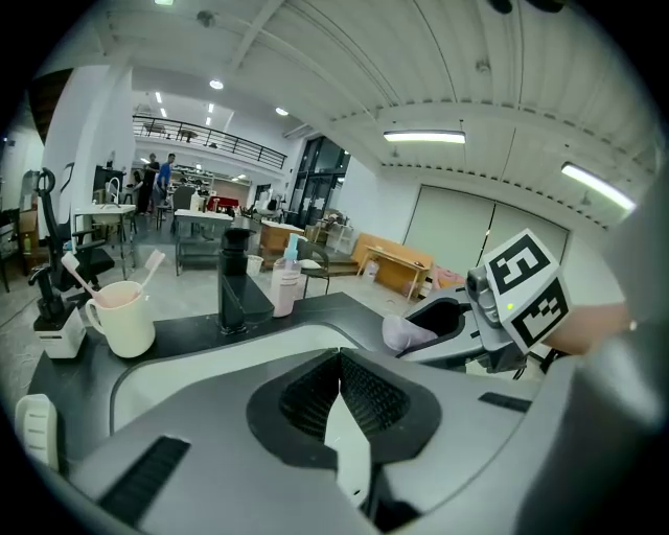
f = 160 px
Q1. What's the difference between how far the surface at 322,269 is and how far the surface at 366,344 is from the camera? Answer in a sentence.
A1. The extra depth of the surface at 322,269 over the surface at 366,344 is 1.69 m.

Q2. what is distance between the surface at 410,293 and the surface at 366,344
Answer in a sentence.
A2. The vector from the surface at 410,293 to the surface at 366,344 has a length of 2.96 m.

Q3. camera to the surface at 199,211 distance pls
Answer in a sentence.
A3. Looking through the camera, the surface at 199,211 is about 1.63 m away.

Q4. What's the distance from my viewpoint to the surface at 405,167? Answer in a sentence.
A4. The z-distance from the camera to the surface at 405,167 is 3.35 m.

